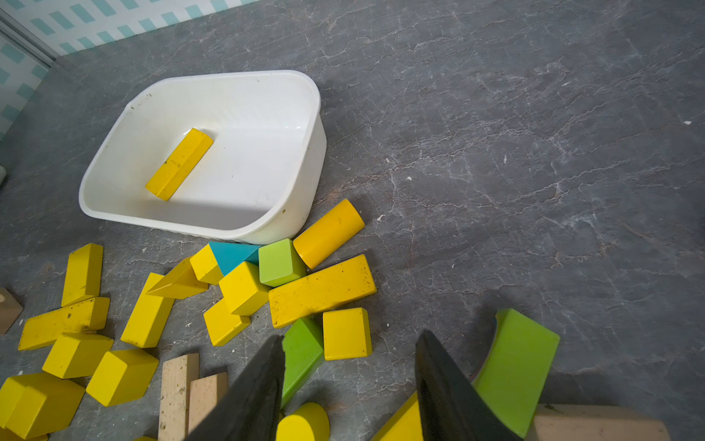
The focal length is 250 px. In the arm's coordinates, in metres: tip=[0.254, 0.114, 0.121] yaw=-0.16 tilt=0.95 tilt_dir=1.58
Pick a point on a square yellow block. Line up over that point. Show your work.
Square yellow block: at (346, 333)
Where the gripper would land: (381, 350)
Offset right in the image ≈ -0.021 m
Offset up in the image ≈ 0.011 m
Image right, in the arm's axes = (cos(yaw), sin(yaw)) = (cos(-0.16), sin(-0.16)) = (0.987, -0.159)
Image up, in the arm's axes = (-sin(yaw), cos(yaw)) = (0.159, 0.987)
Move = offset right · image right + offset up · image up = -0.021 · (0.987, -0.159) + 0.011 · (0.159, 0.987) = (-0.019, 0.014) m
Goal = tip + move = (0.254, 0.114) + (-0.019, 0.014) = (0.235, 0.128) m
Length of the move = √((-0.019)² + 0.014²) = 0.024 m
Already lined up (within 0.02 m)? 0.024 ≥ 0.02, so no
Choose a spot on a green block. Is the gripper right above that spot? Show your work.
Green block: at (302, 351)
Where the gripper would land: (381, 350)
Offset right in the image ≈ -0.054 m
Offset up in the image ≈ -0.001 m
Image right, in the arm's axes = (cos(yaw), sin(yaw)) = (cos(-0.16), sin(-0.16)) = (0.987, -0.159)
Image up, in the arm's axes = (-sin(yaw), cos(yaw)) = (0.159, 0.987)
Move = offset right · image right + offset up · image up = -0.054 · (0.987, -0.159) + (-0.001) · (0.159, 0.987) = (-0.053, 0.008) m
Goal = tip + move = (0.254, 0.114) + (-0.053, 0.008) = (0.201, 0.122) m
Length of the move = √((-0.053)² + 0.008²) = 0.054 m
Lined up (within 0.02 m)? 0.054 ≥ 0.02, so no
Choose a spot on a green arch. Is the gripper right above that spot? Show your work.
Green arch: at (514, 366)
Where the gripper would land: (381, 350)
Offset right in the image ≈ 0.082 m
Offset up in the image ≈ -0.007 m
Image right, in the arm's axes = (cos(yaw), sin(yaw)) = (cos(-0.16), sin(-0.16)) = (0.987, -0.159)
Image up, in the arm's axes = (-sin(yaw), cos(yaw)) = (0.159, 0.987)
Move = offset right · image right + offset up · image up = 0.082 · (0.987, -0.159) + (-0.007) · (0.159, 0.987) = (0.080, -0.020) m
Goal = tip + move = (0.254, 0.114) + (0.080, -0.020) = (0.334, 0.094) m
Length of the move = √(0.080² + (-0.020)²) = 0.082 m
Lined up (within 0.02 m)? 0.082 ≥ 0.02, so no
